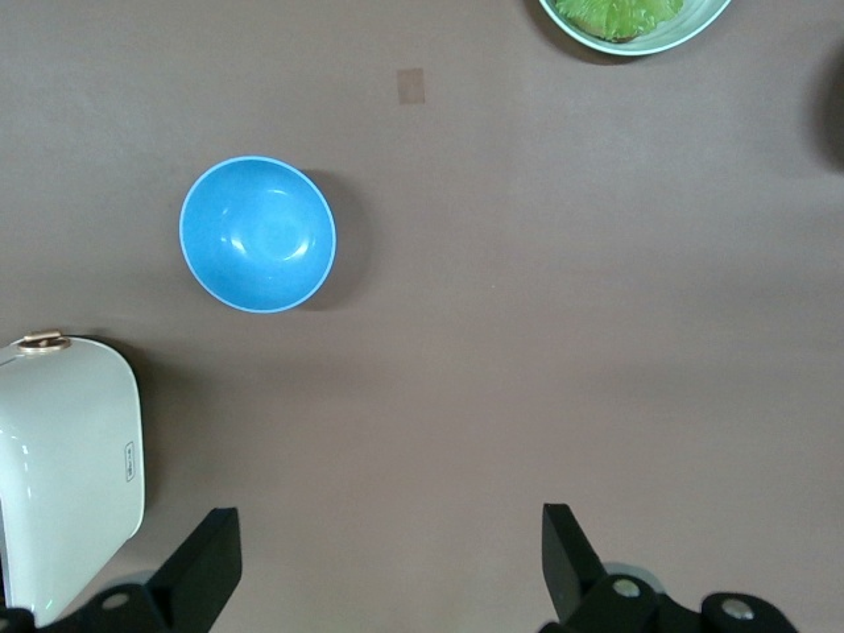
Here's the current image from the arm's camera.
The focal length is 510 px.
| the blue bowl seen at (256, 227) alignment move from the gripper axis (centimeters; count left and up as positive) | +15.1, +12.3 |
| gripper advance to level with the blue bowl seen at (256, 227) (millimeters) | 330 |
